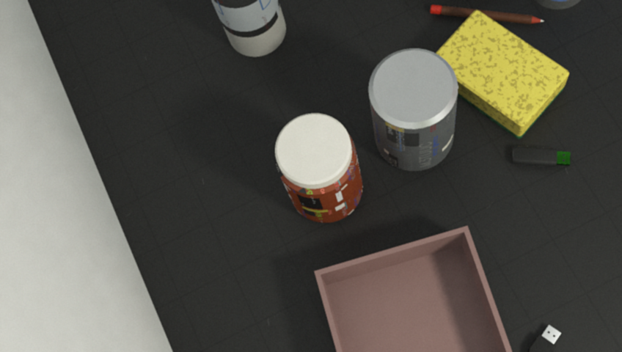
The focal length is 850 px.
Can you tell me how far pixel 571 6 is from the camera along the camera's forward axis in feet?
2.722

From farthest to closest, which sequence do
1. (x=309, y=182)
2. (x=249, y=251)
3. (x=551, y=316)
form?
1. (x=249, y=251)
2. (x=551, y=316)
3. (x=309, y=182)

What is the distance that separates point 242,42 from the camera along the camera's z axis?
829 millimetres

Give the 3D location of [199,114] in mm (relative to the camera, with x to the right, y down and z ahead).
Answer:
(-110, -61, 841)

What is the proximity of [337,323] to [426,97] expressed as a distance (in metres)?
0.216

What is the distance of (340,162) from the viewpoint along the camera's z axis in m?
0.688

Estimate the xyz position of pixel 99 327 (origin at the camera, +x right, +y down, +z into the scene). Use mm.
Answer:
(-144, 103, 576)

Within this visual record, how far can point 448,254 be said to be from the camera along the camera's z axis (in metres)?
0.760

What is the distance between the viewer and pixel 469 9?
833 mm

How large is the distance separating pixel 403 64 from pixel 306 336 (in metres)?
0.253

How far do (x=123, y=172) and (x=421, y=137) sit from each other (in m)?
0.302

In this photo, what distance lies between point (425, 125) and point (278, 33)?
0.711ft

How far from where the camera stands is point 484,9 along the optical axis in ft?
2.757

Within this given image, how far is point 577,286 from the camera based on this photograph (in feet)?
2.426

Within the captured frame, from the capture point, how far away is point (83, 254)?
627 millimetres

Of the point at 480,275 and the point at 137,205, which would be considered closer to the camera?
the point at 480,275

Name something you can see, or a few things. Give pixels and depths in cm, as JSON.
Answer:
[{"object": "plug", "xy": [545, 341], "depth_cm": 71.8}, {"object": "can", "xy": [414, 108], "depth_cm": 69.5}, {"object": "jar", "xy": [319, 167], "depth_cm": 68.9}, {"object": "pen", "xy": [489, 14], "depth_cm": 82.8}]

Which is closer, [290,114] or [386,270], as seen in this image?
[386,270]
